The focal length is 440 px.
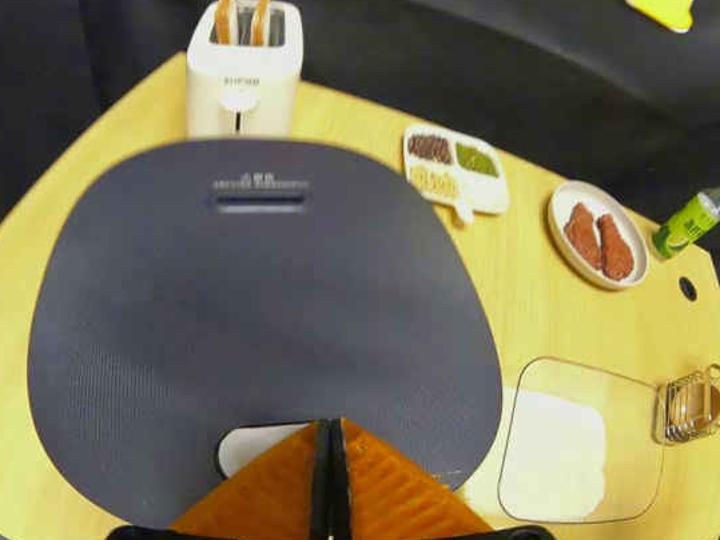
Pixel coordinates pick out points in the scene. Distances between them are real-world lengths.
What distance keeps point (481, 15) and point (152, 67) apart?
2.024ft

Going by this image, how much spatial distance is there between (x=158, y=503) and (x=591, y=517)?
1.289 feet

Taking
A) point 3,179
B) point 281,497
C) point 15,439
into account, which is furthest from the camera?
point 3,179

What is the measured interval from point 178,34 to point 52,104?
0.30 metres

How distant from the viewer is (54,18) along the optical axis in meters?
0.48

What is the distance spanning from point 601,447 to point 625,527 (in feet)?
0.39

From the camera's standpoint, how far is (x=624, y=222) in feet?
1.86

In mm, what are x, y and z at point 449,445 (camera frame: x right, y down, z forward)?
(38, 83, 161)

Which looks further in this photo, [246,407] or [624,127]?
[624,127]

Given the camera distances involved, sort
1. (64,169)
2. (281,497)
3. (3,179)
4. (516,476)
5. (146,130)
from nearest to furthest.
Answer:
1. (281,497)
2. (516,476)
3. (64,169)
4. (146,130)
5. (3,179)

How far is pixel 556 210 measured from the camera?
53.4cm

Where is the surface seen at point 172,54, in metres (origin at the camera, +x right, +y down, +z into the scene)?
(-0.351, -0.460, 0.650)

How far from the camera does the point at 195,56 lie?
324mm

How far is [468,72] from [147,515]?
28.40 inches

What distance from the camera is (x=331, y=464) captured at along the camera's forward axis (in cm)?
11.4

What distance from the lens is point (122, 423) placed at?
0.14m

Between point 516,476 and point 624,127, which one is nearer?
point 516,476

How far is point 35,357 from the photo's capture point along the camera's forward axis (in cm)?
14.0

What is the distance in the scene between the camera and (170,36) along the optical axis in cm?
62.2

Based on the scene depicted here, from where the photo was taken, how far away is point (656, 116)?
57.3 centimetres

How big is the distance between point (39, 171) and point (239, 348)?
85.4cm

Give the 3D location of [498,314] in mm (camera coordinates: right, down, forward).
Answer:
(143, 53, 419)

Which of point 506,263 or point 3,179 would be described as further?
point 3,179
